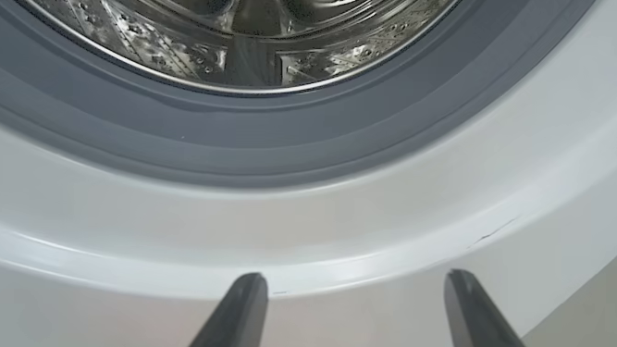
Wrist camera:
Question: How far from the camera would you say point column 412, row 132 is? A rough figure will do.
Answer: 24 centimeters

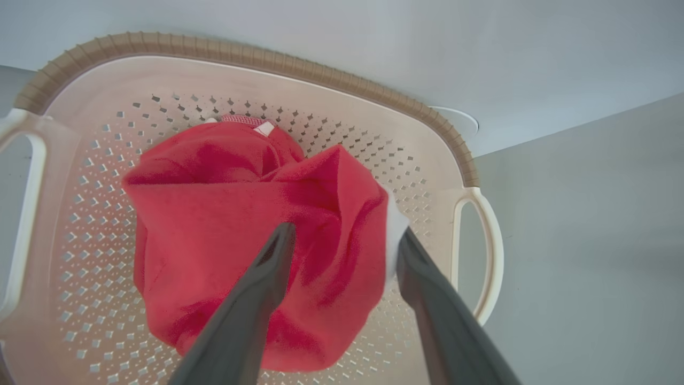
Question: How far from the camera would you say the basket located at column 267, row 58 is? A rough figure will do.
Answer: 17 centimeters

